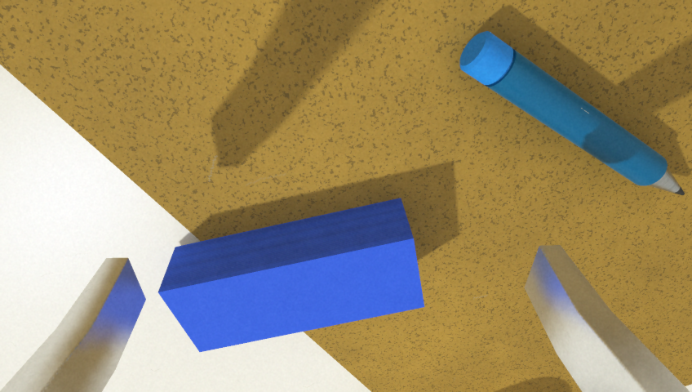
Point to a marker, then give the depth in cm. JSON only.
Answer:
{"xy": [564, 111], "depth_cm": 12.2}

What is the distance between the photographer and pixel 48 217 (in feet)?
0.475

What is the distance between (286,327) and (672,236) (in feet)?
0.512

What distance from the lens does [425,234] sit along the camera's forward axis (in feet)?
0.525

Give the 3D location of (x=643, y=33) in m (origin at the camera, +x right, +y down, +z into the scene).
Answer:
(0.085, -0.047, 0.122)

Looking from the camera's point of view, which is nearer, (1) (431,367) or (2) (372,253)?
(2) (372,253)

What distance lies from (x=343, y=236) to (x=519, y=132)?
0.218ft

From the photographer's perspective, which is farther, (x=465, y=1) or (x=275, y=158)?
(x=275, y=158)

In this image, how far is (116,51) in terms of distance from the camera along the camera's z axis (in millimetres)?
114

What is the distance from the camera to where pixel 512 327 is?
0.197 metres

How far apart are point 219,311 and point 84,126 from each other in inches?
2.80

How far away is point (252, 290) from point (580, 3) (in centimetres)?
12.8

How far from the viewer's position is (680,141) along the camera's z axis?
0.145m

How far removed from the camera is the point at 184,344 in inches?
7.41

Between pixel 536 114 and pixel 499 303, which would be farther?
pixel 499 303

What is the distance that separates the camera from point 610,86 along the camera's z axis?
0.131 metres

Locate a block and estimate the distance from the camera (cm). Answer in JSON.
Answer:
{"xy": [294, 276], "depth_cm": 13.7}

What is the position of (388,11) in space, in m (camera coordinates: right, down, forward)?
(0.011, -0.049, 0.114)

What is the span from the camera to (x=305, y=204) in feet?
0.485
